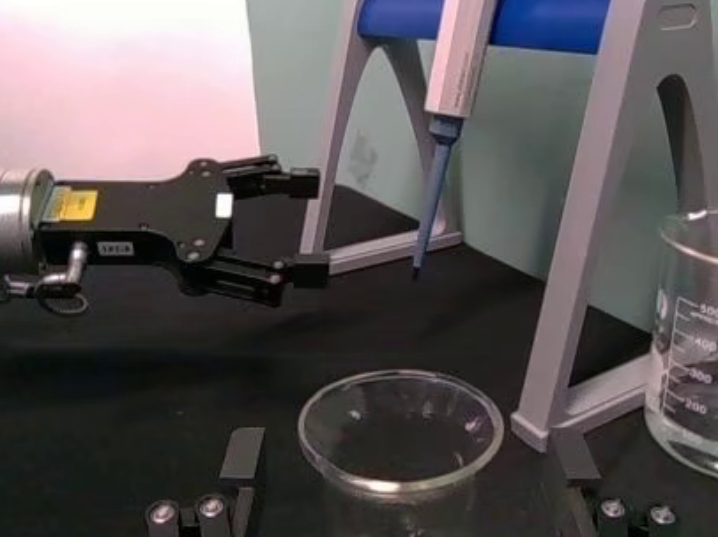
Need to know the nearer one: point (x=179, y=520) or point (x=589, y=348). Point (x=179, y=520) is the nearer one.
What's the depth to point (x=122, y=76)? The camera is 1004 millimeters from point (x=122, y=76).
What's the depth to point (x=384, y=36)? Estimated at 554 millimeters.
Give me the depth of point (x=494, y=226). Estimated at 627 millimeters.
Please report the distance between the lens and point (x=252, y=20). Close to 1032 millimeters.
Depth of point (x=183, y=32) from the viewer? It's roughly 1013 millimeters from the lens.
